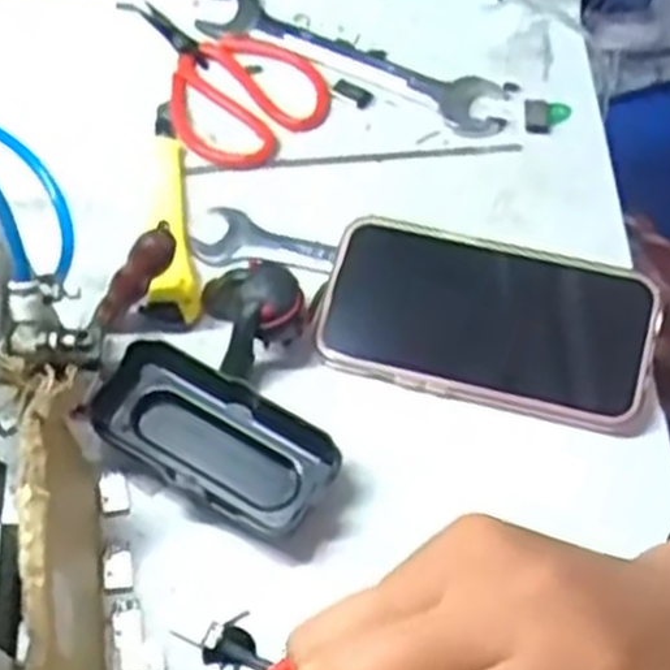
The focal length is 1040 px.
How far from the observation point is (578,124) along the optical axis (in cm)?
55.8

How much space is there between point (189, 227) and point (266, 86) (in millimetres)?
99

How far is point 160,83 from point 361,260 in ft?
0.531

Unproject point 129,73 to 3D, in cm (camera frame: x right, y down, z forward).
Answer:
(-11.4, -14.4, 58.0)

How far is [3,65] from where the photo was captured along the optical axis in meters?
0.588

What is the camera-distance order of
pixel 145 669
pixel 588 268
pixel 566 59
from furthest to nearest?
pixel 566 59 → pixel 588 268 → pixel 145 669

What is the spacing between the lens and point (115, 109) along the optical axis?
0.573 m

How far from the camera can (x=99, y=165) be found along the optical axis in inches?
22.13

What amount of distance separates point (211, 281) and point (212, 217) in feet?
0.150

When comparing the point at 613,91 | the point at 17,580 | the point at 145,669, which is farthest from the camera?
the point at 613,91

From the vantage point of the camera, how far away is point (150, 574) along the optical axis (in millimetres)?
440

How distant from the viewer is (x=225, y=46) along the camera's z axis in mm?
581

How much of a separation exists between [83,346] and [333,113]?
0.618 feet

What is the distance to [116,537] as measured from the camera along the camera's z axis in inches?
17.67

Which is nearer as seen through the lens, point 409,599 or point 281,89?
point 409,599

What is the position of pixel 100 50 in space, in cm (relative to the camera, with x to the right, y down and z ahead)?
(-13.2, -15.9, 59.0)

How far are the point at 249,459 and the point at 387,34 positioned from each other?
0.274m

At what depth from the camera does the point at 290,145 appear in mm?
551

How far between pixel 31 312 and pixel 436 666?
0.258m

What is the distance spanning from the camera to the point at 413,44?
606 millimetres

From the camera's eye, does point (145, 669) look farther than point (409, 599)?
Yes

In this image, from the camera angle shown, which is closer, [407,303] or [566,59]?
[407,303]

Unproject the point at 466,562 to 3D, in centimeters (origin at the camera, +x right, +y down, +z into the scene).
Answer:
(2.6, 4.6, 20.7)
